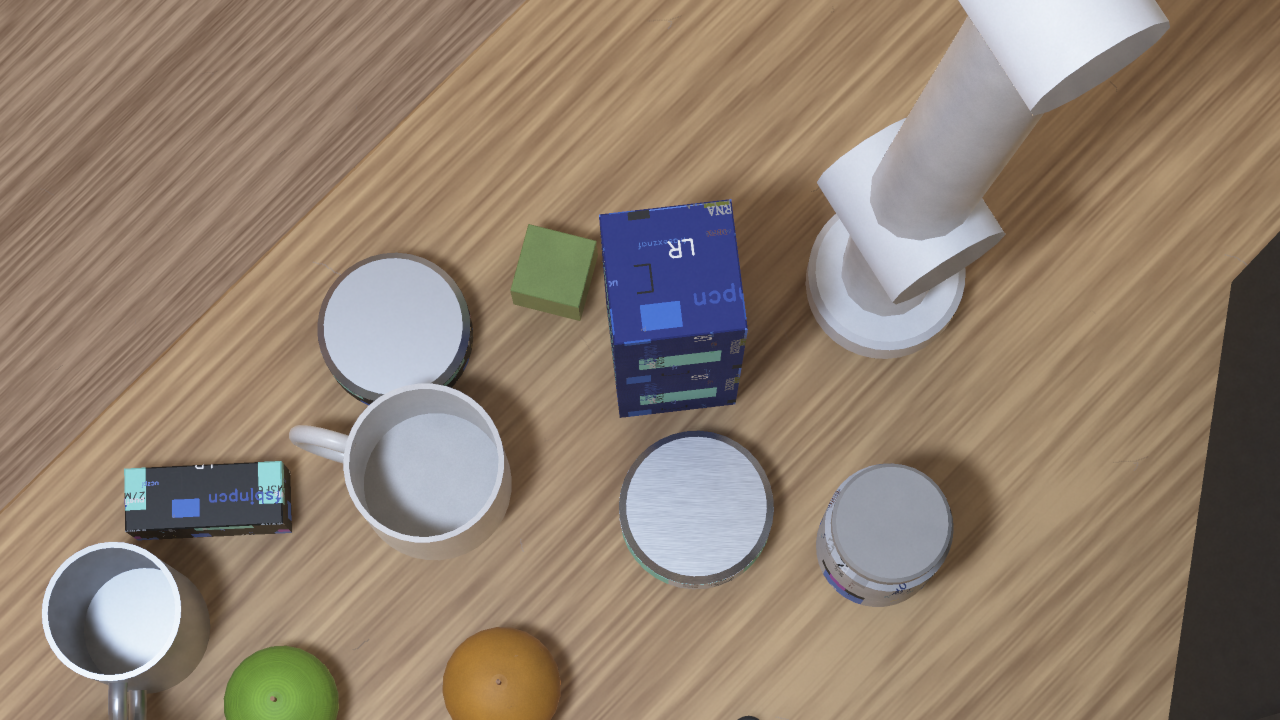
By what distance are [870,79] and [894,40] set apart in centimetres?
2.7

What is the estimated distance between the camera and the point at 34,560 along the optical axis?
64.73 inches

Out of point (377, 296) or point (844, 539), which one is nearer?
point (844, 539)

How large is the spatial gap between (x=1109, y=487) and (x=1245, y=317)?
0.410 feet

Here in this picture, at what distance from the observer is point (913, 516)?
1533 mm

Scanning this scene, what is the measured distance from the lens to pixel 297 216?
8.037ft

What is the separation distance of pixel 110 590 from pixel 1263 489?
632 mm

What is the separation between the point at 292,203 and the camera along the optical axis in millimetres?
2452

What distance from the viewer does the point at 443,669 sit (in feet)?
5.355

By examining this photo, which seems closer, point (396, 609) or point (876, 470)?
point (876, 470)

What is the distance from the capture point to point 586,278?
1.632m

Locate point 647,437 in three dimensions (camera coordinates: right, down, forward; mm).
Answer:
(4, 44, 1655)

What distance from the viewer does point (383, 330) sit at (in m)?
1.631

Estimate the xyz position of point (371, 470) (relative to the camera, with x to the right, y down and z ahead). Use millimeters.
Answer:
(-150, 62, 1648)

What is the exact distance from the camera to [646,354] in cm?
147.1

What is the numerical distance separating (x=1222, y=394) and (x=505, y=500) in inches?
15.79
